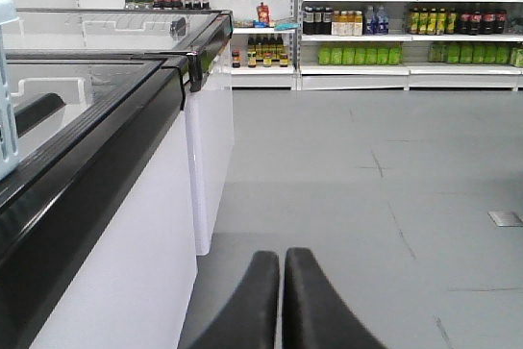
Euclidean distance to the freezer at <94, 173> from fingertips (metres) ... 0.389
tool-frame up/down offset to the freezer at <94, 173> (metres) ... 0.108 down
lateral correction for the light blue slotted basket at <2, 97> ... left
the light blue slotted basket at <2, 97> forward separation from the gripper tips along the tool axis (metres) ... 0.297
